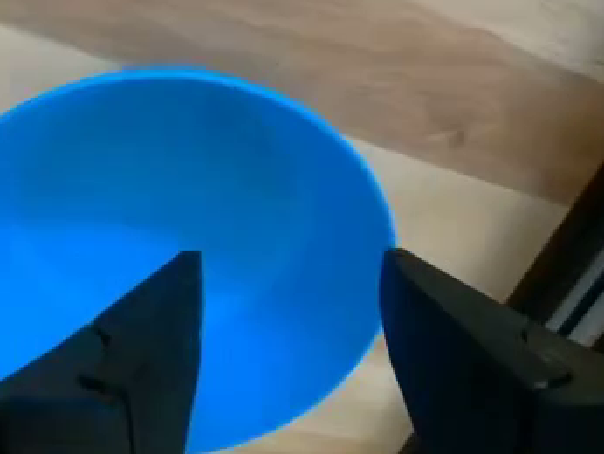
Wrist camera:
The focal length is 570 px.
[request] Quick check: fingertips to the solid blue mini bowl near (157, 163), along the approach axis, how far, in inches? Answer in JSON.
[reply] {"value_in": 2.6}
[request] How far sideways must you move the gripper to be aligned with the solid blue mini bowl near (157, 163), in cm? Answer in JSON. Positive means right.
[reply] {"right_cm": -3.7}
